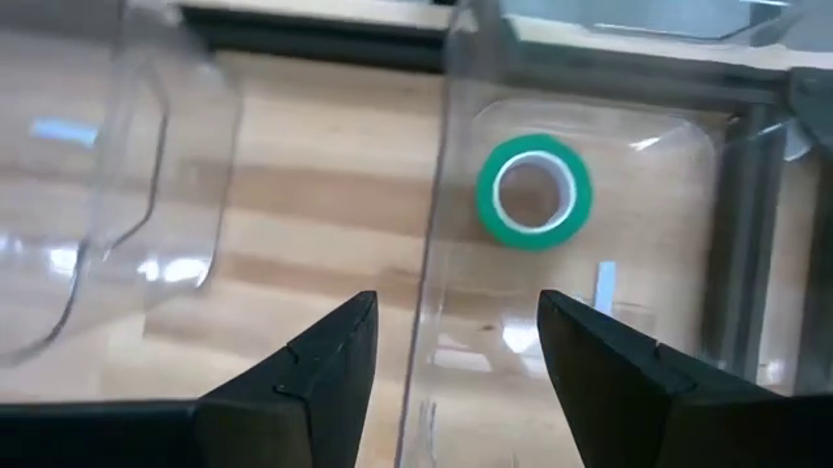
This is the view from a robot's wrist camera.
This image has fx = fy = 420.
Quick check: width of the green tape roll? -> 59 millimeters
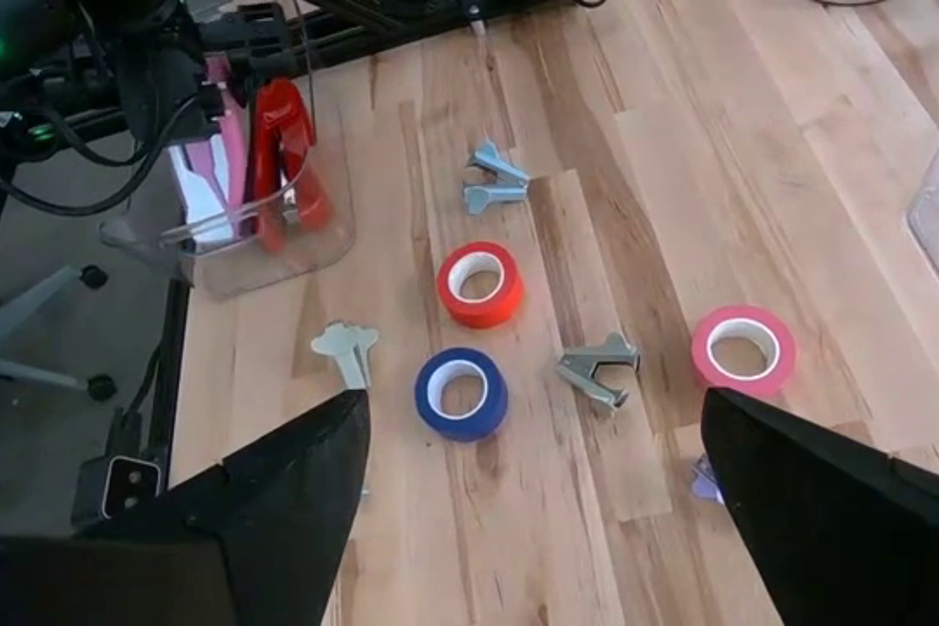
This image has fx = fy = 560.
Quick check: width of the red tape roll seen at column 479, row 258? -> 60 millimeters
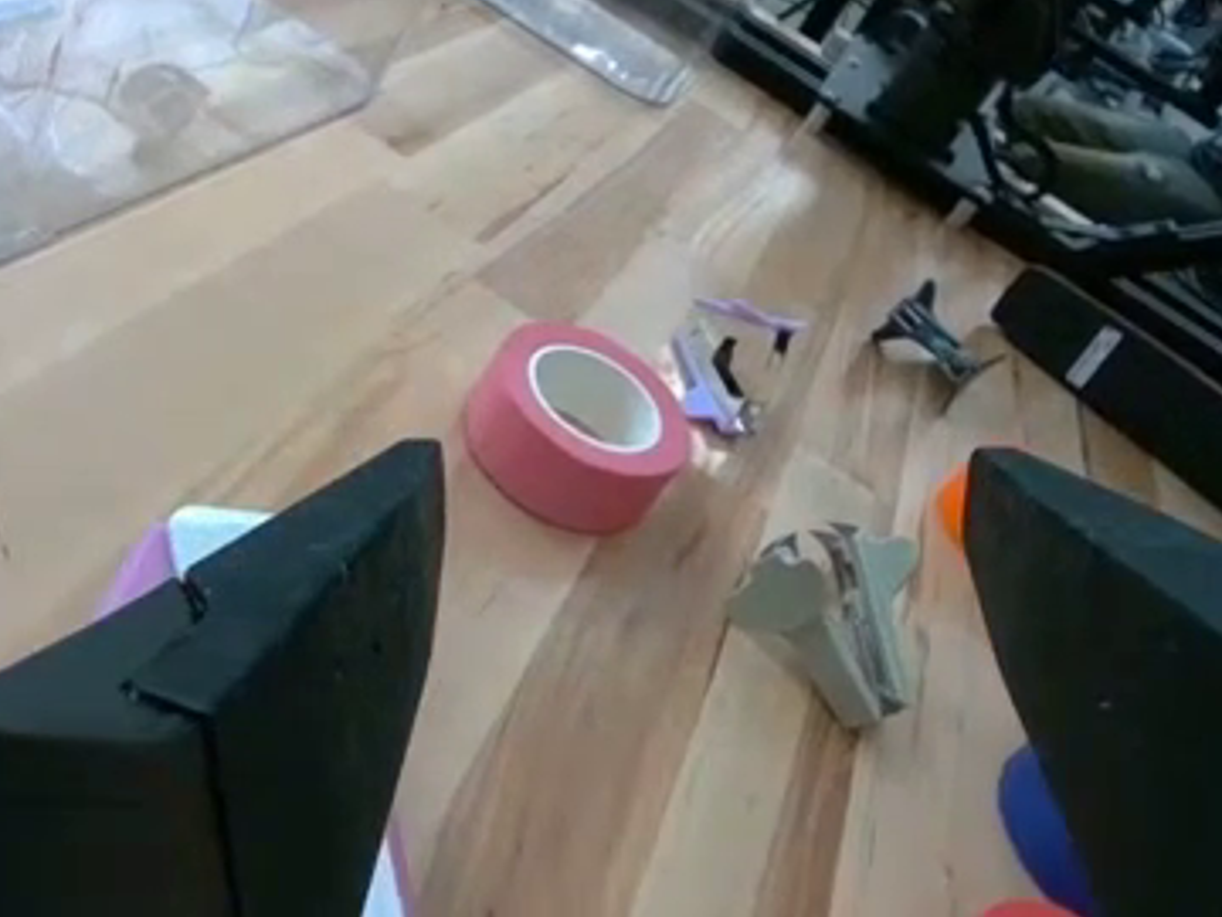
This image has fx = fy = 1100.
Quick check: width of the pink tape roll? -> 60 millimeters
